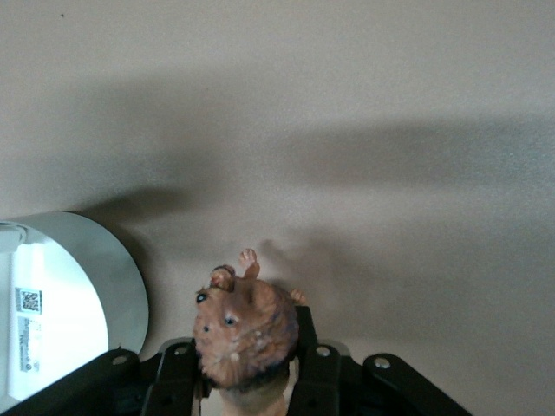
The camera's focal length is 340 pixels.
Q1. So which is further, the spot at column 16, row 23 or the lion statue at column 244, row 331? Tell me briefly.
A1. The spot at column 16, row 23.

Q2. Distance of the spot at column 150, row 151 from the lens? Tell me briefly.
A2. Somewhere near 7.4 in.

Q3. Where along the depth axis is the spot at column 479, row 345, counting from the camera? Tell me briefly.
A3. Depth: 6.7 in.

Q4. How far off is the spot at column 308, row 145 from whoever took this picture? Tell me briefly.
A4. About 6.8 in.

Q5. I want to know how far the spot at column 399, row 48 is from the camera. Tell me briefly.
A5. About 6.3 in.

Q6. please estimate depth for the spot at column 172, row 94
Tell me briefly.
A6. 7.2 in from the camera.

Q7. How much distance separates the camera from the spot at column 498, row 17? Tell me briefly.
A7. Depth: 6.0 in.

